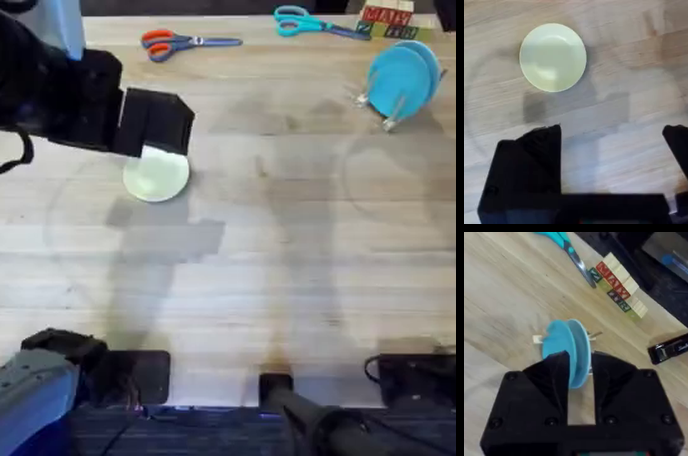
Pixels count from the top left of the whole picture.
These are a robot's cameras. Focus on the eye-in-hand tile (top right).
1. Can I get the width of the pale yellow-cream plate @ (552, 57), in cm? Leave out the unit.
12
